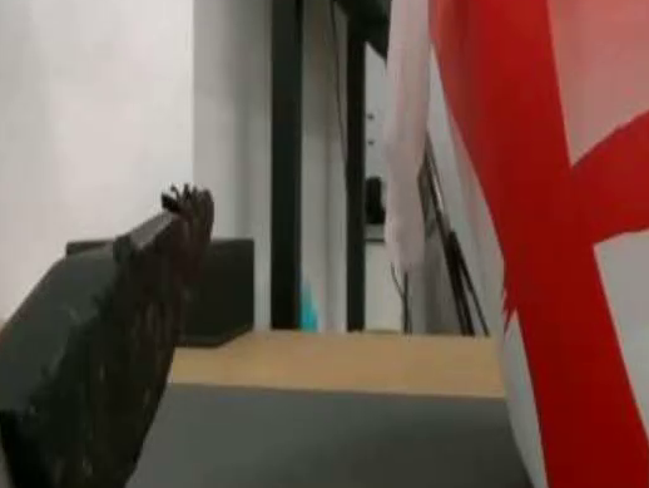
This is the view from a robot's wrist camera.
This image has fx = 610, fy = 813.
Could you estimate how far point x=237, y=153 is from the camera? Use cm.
104.2 centimeters
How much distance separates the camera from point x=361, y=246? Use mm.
1552 millimeters
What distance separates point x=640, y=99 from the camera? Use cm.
17.2 centimeters
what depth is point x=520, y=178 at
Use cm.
21.5 centimeters
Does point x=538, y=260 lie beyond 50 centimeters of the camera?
no
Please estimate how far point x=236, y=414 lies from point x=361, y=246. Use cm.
104.4 centimeters
